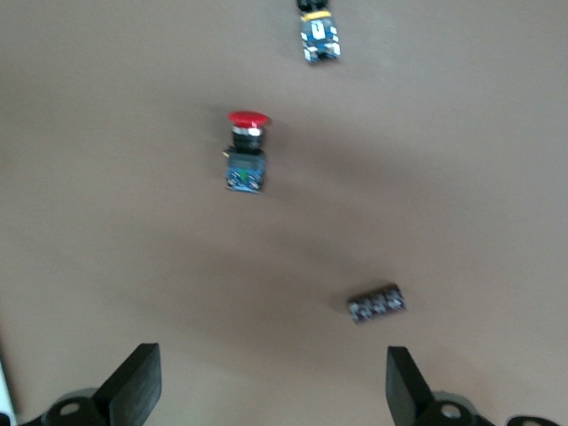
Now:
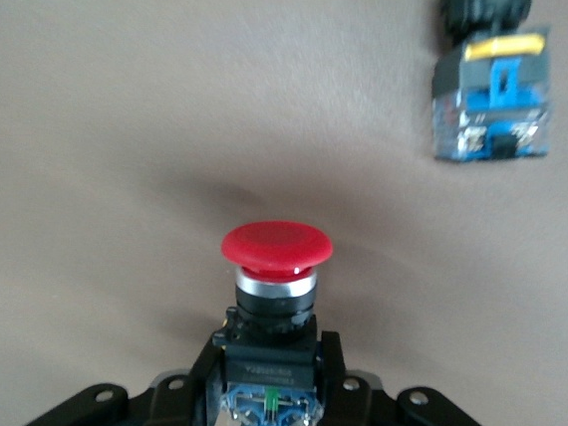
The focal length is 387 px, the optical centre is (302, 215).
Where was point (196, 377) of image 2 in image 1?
on the gripper
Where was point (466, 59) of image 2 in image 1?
[303, 20]
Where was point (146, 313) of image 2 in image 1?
[192, 152]
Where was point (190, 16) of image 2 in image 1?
[196, 11]
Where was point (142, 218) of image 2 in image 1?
[185, 106]
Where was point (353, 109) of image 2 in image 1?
[271, 45]
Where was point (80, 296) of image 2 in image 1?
[160, 148]
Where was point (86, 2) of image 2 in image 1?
[149, 9]
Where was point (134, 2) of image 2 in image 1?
[170, 7]
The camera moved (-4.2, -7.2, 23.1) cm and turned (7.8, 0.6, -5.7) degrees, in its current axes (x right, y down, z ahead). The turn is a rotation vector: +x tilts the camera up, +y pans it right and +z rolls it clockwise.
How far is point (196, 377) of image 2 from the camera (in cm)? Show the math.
In image 1: it moves with the camera, so can't triangulate
Depth by eye ≈ 12.2 cm
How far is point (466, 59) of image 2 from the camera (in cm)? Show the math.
In image 1: (303, 20)
Lens distortion: small
With the camera's turn undone = (303, 20) rotated by (-7.8, -0.6, 5.7) degrees = (315, 83)
Disparity in x = 315 − 466 = -151 px
Pixels from centre = 315 − 302 = 13 px
Depth = (focal length × move right − pixels from centre × move ahead) ÷ disparity = (387 × (-4.2) − 13 × 23.1) ÷ (-151) = (-1625.4 − 300.3) ÷ (-151) = -1925.7 ÷ (-151) = 12.8 cm
